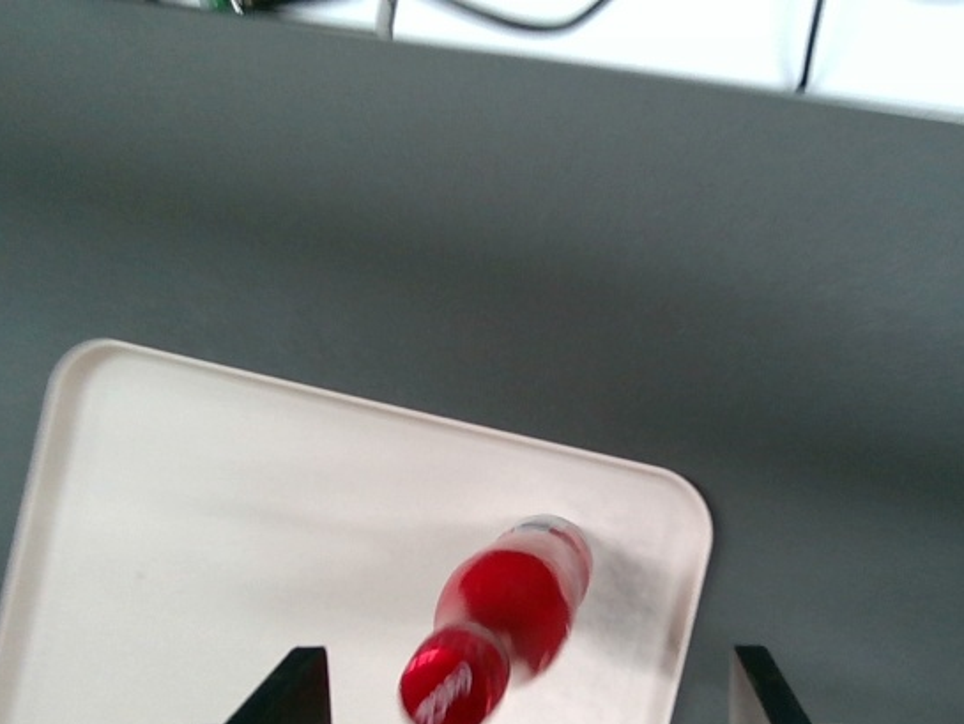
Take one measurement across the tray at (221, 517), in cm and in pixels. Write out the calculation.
Actual size ~ 38.7 cm
Opposite edges: (12, 551), (670, 705)
Size in pixels = sqrt((670 - 12)**2 + (705 - 551)**2) = 676 px
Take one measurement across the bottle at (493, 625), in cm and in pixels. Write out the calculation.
Actual size ~ 4.8 cm
Opposite edges: (439, 599), (554, 654)
Size in pixels = sqrt((554 - 439)**2 + (654 - 599)**2) = 127 px
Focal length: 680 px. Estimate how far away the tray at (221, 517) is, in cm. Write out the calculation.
Distance = focal length * actual size / size in pixels = 680 * 38.7 / 676 = 38.9 cm
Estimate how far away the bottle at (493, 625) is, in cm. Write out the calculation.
Distance = focal length * actual size / size in pixels = 680 * 4.8 / 127 = 25.7 cm
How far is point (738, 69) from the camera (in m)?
0.370
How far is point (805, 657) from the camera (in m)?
0.356
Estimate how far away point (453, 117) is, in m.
0.378
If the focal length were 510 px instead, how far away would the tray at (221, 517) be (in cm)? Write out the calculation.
Distance = focal length * actual size / size in pixels = 510 * 38.7 / 676 = 29.2 cm
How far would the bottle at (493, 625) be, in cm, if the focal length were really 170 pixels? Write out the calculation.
Distance = focal length * actual size / size in pixels = 170 * 4.8 / 127 = 6.4 cm
